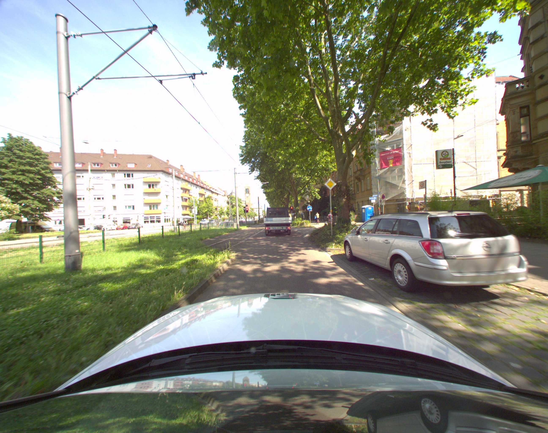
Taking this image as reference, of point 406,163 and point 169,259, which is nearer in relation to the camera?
point 169,259

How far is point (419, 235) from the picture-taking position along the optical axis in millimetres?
3508

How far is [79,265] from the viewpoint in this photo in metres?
6.11

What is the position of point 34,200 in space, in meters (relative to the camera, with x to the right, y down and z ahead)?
(-40.37, -2.47, 34.02)

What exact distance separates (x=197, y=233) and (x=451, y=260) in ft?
64.2

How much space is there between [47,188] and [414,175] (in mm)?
59309

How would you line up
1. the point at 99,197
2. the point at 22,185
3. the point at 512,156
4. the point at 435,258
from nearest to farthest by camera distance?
the point at 435,258 < the point at 512,156 < the point at 22,185 < the point at 99,197

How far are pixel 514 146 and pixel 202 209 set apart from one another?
57959 millimetres

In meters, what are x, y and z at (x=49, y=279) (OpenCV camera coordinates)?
(-5.72, 1.59, 5.14)

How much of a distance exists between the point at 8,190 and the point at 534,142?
5992cm

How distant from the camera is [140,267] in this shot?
6.33m

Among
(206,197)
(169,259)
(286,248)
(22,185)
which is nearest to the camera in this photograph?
(169,259)

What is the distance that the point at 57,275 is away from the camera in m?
5.36

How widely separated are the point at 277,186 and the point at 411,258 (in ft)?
107

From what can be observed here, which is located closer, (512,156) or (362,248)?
(362,248)

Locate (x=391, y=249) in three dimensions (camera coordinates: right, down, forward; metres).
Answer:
(2.36, 0.69, 4.25)

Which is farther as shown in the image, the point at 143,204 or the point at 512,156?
the point at 143,204

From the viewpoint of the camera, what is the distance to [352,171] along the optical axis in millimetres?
39403

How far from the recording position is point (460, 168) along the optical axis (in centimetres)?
2610

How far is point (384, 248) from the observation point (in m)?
4.49

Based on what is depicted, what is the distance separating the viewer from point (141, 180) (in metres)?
55.3

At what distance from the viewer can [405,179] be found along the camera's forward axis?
25144 millimetres

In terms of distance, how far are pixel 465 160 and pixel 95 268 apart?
3449 centimetres
